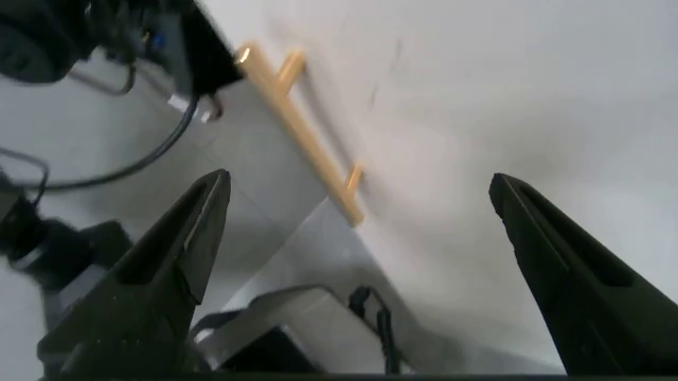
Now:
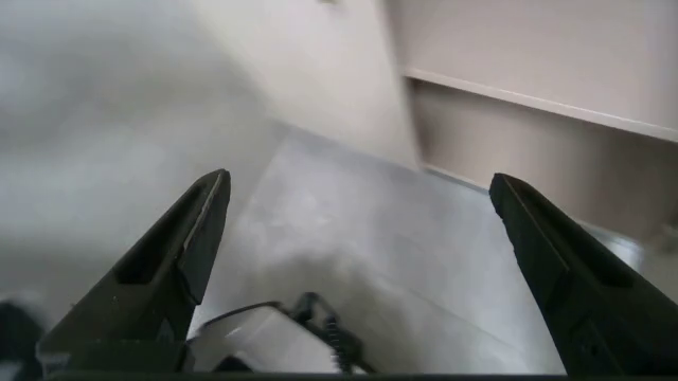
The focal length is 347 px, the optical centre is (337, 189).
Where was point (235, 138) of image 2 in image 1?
[294, 167]
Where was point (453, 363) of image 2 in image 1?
out of view
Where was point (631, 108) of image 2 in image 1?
out of view
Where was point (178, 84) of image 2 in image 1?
[254, 109]
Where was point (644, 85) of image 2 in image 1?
out of view
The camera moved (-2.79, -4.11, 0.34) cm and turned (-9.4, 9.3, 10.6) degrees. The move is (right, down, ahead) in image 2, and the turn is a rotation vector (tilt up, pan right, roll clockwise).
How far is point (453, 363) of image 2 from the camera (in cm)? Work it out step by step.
In image 1: out of view, so can't triangulate
Estimated depth ≈ 71.4 cm
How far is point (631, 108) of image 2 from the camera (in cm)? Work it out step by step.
In image 1: out of view, so can't triangulate
Estimated depth ≈ 38.2 cm
